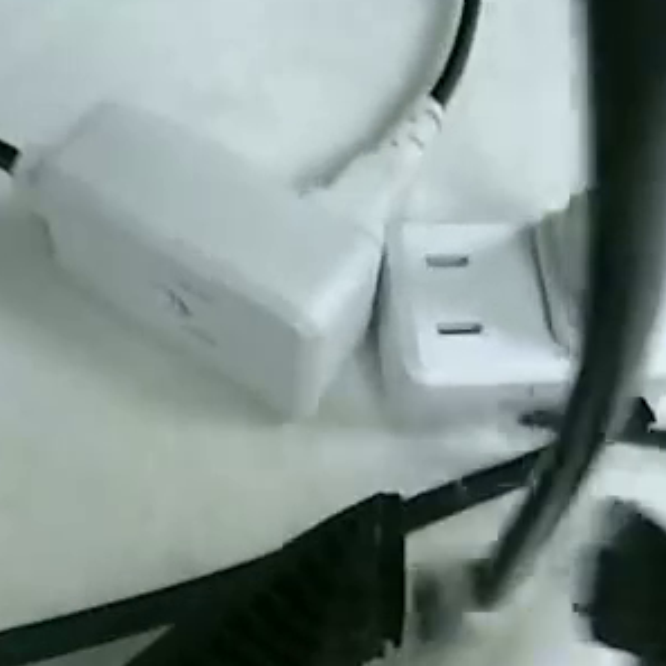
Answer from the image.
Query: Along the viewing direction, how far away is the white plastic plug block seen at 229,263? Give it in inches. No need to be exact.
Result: about 6 inches
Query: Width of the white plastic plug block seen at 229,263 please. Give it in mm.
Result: about 31 millimetres
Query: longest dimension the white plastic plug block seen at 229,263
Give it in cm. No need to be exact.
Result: about 5 centimetres
